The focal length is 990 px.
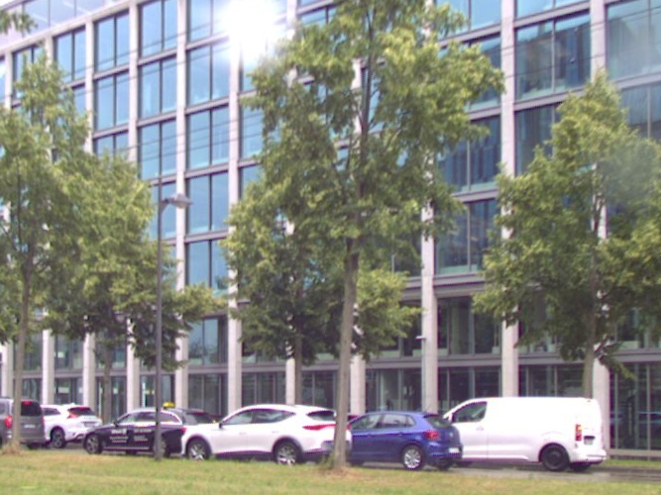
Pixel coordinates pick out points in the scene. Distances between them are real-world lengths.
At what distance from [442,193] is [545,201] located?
29.4ft

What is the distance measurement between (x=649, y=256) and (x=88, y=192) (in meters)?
14.7

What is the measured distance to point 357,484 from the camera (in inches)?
722

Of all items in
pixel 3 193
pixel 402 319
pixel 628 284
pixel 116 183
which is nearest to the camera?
pixel 3 193

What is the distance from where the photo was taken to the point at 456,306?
4756 centimetres

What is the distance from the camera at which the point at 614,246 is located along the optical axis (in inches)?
1112

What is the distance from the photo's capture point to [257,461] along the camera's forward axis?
22.4 metres

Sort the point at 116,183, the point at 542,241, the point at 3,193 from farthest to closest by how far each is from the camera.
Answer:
the point at 116,183 → the point at 542,241 → the point at 3,193

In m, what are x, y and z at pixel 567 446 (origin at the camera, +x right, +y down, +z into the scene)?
(5.80, 4.80, 24.94)

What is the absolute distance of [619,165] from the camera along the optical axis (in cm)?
2809

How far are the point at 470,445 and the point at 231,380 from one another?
25777mm

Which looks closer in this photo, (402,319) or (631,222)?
(631,222)

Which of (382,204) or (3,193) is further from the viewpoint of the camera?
(3,193)

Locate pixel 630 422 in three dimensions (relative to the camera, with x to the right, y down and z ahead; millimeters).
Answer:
(12468, 7209, 42797)

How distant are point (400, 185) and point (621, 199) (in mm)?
11345

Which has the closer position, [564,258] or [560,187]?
[560,187]

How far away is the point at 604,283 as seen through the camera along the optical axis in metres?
29.8

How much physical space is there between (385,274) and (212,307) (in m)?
23.7

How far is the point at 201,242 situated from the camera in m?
52.8

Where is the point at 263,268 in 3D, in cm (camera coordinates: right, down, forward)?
(-226, 70, 3268)

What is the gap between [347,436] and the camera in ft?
62.3

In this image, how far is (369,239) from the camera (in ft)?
63.2

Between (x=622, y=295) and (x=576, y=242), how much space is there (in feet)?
9.14
